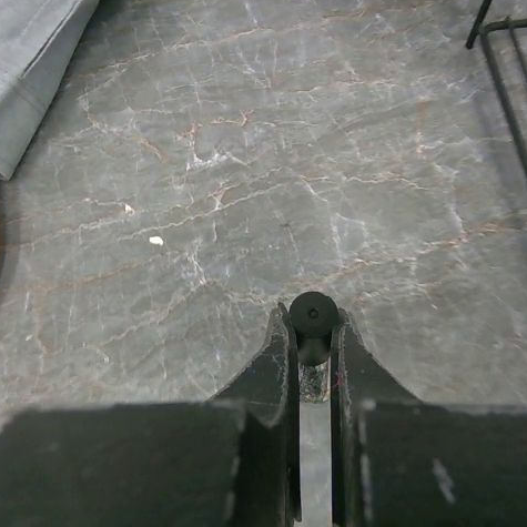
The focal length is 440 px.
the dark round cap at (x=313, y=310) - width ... 1.4 cm
